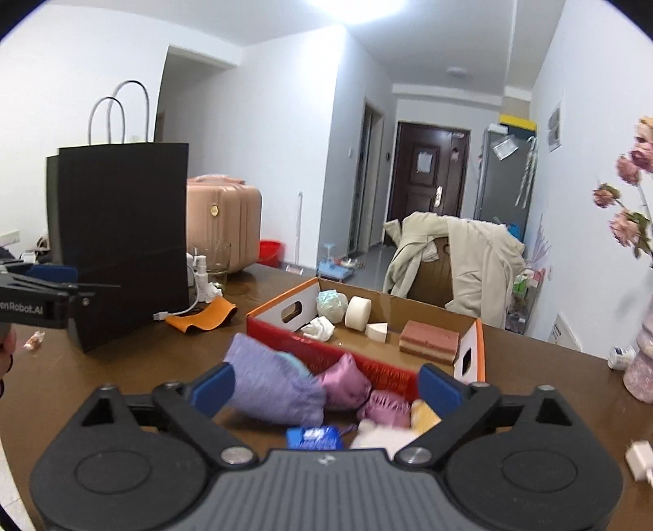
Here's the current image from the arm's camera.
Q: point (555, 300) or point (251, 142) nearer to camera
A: point (555, 300)
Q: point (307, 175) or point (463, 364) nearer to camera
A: point (463, 364)
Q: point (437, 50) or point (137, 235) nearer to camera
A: point (137, 235)
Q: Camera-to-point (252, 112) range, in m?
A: 2.87 m
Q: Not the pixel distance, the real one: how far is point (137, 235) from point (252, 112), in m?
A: 3.16 m
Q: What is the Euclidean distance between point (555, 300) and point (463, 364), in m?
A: 1.35 m
